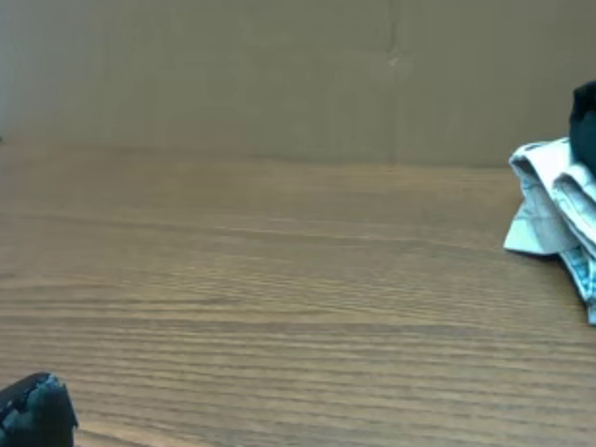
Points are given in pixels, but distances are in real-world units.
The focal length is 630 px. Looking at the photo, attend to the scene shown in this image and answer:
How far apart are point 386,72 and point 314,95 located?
0.079 m

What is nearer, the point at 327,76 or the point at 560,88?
the point at 560,88

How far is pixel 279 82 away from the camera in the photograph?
63.4cm

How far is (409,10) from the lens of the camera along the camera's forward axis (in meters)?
0.552

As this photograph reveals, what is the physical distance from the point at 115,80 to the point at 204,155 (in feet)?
0.413

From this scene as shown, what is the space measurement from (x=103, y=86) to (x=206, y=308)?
365 millimetres

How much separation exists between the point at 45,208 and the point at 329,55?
31.0 cm

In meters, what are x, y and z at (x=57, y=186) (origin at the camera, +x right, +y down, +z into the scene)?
(-0.244, -0.039, 0.668)

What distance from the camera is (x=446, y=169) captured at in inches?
24.35

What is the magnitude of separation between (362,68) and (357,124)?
6.1 centimetres

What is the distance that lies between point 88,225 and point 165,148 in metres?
0.172

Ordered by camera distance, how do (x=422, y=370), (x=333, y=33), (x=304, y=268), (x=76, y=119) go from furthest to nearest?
(x=76, y=119) > (x=333, y=33) > (x=304, y=268) > (x=422, y=370)

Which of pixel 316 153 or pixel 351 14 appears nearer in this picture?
pixel 351 14

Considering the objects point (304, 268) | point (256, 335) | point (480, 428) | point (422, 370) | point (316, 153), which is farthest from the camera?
point (316, 153)

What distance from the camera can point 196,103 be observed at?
2.236ft

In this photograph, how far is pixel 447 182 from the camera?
0.591m

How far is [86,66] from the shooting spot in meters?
0.703

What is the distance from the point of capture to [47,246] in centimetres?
55.5

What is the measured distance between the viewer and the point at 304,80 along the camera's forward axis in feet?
2.051

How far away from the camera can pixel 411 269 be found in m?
0.466

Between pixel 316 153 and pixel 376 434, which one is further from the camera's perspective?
pixel 316 153

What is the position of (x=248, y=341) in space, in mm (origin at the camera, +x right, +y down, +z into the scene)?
(-30, 75, 415)

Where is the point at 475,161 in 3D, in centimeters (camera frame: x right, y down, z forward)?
(17.8, -6.2, 61.2)
